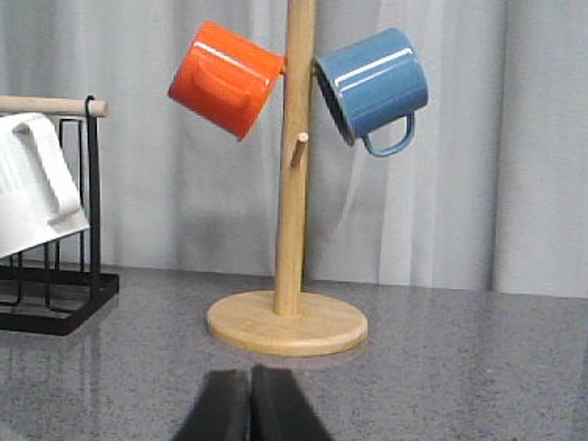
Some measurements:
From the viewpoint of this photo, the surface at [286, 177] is 60.4 centimeters away.
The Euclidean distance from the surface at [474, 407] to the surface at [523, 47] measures 36.0 centimeters.
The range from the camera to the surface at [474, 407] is 50.5 centimeters.
